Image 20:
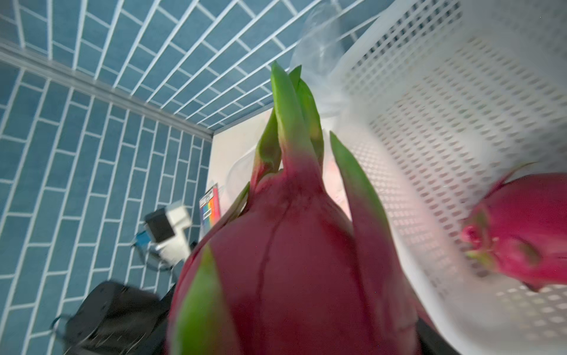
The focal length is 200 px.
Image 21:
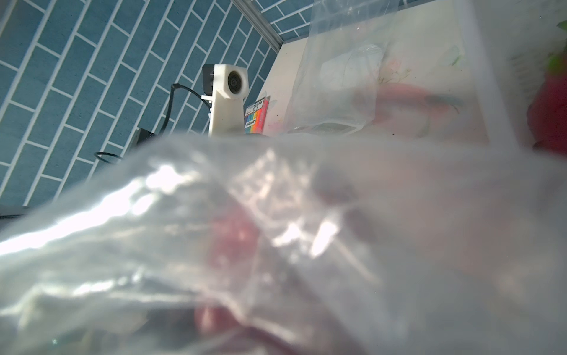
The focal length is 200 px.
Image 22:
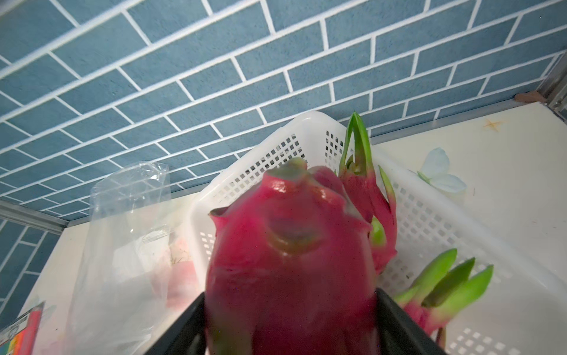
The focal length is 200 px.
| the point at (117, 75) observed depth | 11 inches |
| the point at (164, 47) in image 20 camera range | 17 inches |
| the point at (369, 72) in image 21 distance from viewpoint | 15 inches |
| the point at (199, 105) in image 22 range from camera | 13 inches |
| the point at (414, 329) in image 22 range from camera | 3 inches |
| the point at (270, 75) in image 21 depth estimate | 26 inches |
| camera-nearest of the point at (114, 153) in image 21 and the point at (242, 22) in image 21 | the point at (114, 153) in image 21 |
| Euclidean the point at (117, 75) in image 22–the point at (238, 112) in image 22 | 7 inches |
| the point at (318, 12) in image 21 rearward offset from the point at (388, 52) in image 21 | 5 inches |
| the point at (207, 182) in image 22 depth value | 20 inches |
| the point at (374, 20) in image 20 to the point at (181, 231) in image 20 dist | 18 inches |
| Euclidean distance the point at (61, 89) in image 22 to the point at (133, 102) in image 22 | 4 inches |
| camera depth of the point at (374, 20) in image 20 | 14 inches |
